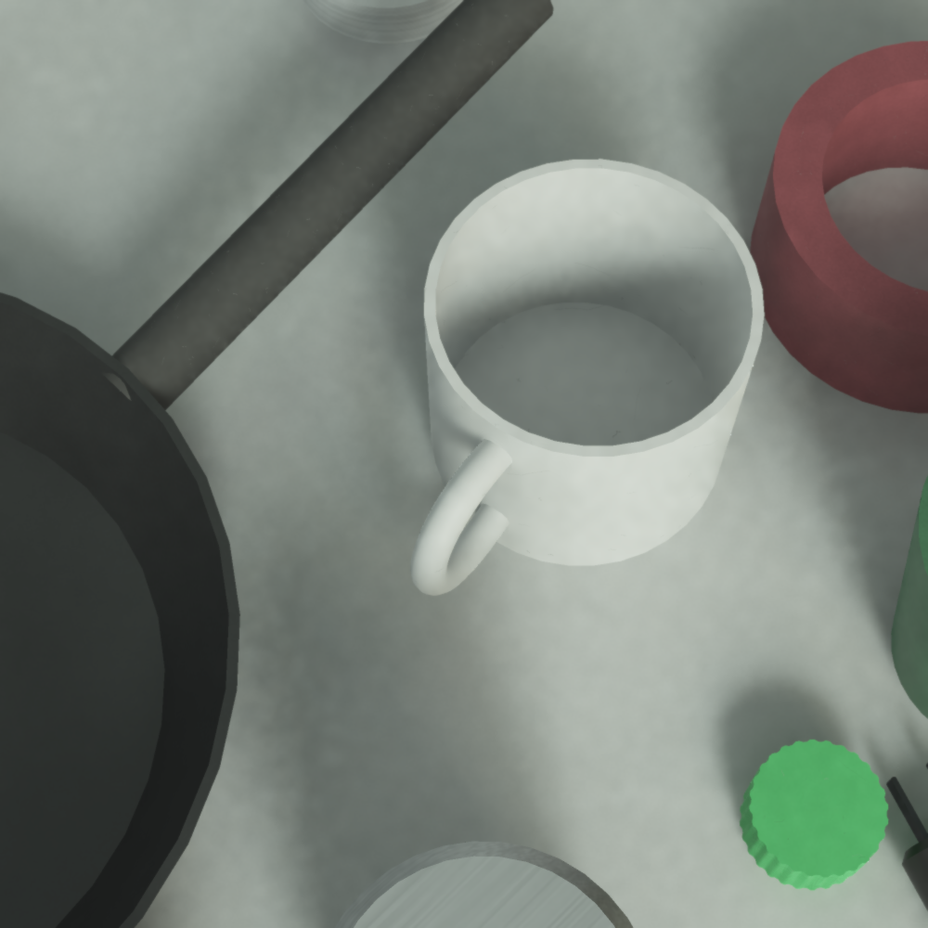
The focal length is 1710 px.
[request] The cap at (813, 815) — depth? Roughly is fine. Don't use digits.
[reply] Four hundred sixty-two millimetres.
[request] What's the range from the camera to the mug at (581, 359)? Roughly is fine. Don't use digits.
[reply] Five hundred thirty-six millimetres.
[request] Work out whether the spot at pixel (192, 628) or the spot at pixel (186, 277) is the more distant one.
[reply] The spot at pixel (186, 277).
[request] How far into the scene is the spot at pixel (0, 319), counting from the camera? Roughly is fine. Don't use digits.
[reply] Five hundred two millimetres.
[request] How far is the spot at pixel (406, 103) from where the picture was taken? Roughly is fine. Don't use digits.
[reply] Five hundred one millimetres.
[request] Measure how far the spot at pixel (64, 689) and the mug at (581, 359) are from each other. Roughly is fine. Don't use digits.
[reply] One hundred eighty-five millimetres.
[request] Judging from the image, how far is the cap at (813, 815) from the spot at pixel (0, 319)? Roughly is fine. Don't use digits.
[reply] Two hundred seventy millimetres.
